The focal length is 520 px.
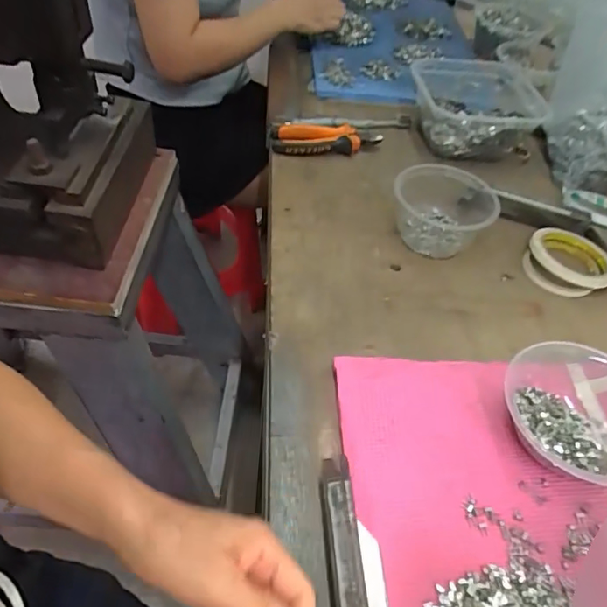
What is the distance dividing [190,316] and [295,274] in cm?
54.5

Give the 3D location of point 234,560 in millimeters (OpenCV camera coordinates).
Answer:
(-40, 151, 303)

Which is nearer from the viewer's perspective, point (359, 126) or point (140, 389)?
point (140, 389)

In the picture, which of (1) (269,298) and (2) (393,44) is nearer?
(1) (269,298)

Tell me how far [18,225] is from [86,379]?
7.96 inches

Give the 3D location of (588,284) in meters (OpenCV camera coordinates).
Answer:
(0.314, -0.021, 0.569)

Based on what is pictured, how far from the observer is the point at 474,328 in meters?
0.517

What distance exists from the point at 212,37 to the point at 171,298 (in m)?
0.468

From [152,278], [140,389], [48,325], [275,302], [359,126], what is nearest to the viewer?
[275,302]

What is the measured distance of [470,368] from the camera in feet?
1.573

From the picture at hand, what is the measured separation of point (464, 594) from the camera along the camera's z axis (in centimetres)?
34.7

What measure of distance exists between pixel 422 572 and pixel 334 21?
2.713 ft

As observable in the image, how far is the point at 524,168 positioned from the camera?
0.736 metres

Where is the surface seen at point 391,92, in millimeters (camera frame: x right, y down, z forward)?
(142, -340, 832)

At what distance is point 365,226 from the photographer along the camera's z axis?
1.989 feet

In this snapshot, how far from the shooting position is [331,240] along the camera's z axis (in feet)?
1.912

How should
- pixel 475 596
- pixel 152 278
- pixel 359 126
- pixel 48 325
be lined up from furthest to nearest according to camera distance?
pixel 152 278
pixel 359 126
pixel 48 325
pixel 475 596

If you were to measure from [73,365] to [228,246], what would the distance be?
0.943 m

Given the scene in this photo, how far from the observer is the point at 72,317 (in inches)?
22.06

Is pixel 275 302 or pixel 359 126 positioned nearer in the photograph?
pixel 275 302

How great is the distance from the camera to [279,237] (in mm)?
579

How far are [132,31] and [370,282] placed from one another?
1.961ft

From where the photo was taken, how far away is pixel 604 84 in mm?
684
